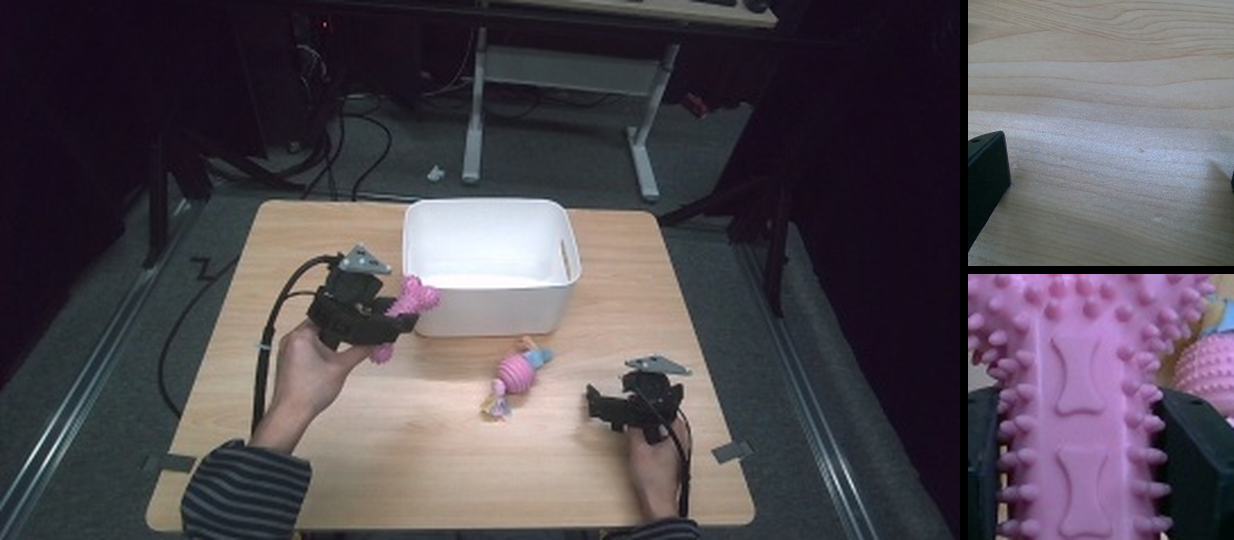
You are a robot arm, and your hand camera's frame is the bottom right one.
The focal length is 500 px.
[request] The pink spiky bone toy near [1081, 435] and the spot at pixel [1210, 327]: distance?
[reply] The straight-line distance between the pink spiky bone toy near [1081, 435] and the spot at pixel [1210, 327] is 9.1 inches.
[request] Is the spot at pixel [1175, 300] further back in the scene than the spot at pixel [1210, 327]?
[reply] no
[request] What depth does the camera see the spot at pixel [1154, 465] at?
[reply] Looking through the camera, the spot at pixel [1154, 465] is about 3.6 inches away.
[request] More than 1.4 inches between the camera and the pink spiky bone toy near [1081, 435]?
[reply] yes
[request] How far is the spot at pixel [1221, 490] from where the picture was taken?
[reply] Relative to the camera, the spot at pixel [1221, 490] sits at a depth of 3.0 inches.
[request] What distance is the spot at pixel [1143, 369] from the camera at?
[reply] Looking through the camera, the spot at pixel [1143, 369] is about 3.7 inches away.
